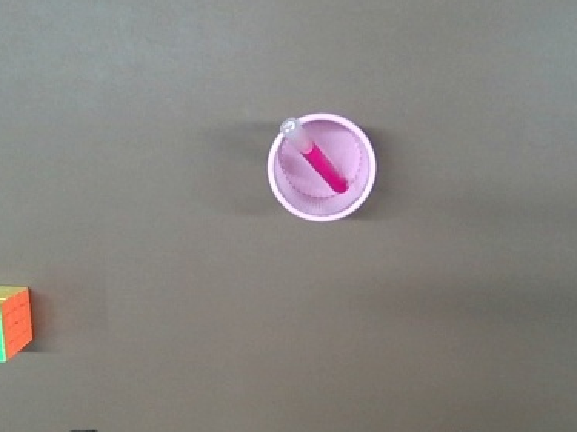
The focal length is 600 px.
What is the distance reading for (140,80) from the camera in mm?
586

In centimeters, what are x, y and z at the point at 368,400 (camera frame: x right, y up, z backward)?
(8.7, -20.0, -63.4)

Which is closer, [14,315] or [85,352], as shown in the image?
[14,315]

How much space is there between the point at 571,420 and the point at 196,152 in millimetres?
494

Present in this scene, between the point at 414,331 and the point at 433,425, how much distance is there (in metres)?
0.112

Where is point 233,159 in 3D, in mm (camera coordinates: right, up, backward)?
(-54, 56, -596)

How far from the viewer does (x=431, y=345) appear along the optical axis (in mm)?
620

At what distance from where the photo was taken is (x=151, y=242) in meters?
0.614

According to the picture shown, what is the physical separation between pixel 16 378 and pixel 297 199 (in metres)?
0.372

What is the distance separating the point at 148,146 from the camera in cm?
59.7

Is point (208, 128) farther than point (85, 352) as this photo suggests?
No

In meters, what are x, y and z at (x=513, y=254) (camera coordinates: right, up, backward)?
(0.230, -0.040, -0.599)

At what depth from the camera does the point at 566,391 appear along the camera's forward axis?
62.2 centimetres

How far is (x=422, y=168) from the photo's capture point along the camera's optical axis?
58.9 centimetres

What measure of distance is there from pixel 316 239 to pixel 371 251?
0.190 ft

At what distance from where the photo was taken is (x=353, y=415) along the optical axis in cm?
63.7

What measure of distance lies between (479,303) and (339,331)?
14.9 centimetres

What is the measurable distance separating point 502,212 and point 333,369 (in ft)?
0.787

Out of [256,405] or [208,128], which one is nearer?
[208,128]

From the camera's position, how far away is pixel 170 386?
64.2cm

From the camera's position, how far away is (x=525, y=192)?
1.931ft
